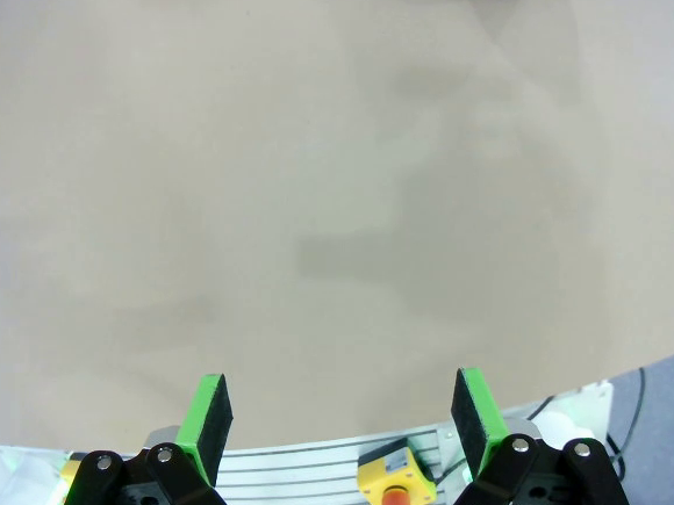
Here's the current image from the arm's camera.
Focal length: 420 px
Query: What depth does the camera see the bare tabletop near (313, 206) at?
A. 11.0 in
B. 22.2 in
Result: A.
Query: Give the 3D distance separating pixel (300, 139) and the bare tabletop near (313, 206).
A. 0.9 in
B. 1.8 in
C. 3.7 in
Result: B.
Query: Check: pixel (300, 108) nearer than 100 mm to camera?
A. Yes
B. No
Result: B.
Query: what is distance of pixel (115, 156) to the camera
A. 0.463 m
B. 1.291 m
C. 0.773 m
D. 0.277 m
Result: D.
